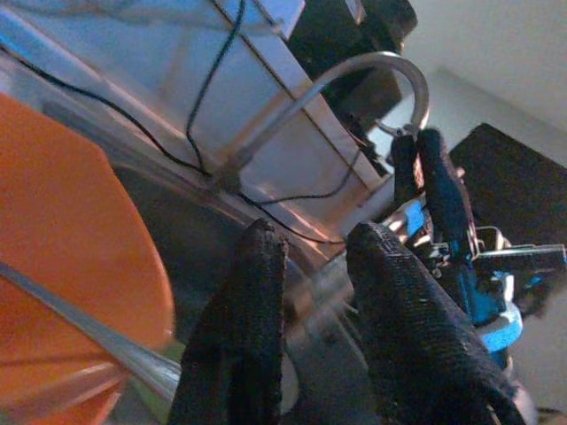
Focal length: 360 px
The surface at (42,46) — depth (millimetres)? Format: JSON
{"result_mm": 373}

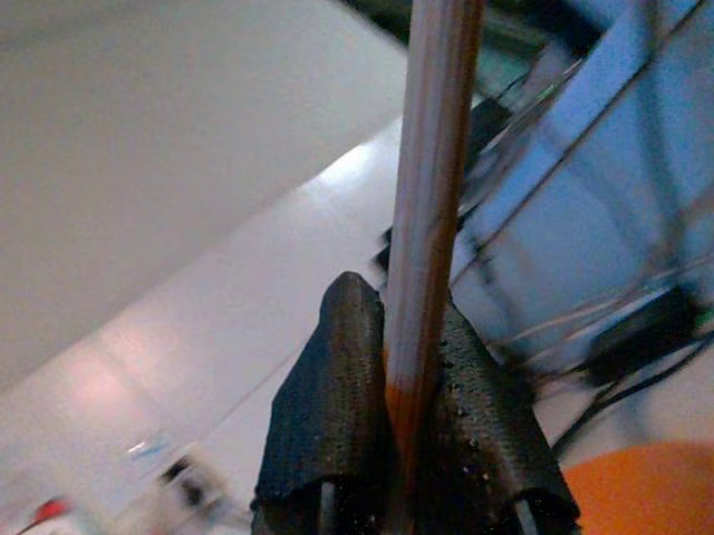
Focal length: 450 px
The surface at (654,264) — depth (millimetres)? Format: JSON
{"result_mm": 420}

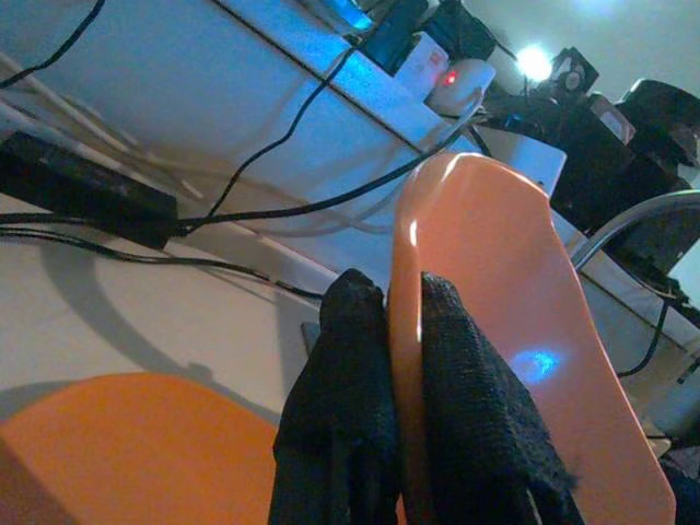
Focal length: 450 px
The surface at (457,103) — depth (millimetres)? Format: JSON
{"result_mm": 434}

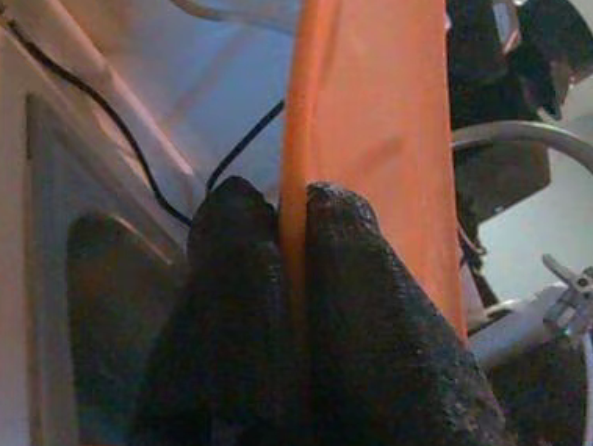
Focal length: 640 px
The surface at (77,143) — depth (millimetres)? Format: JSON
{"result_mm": 419}

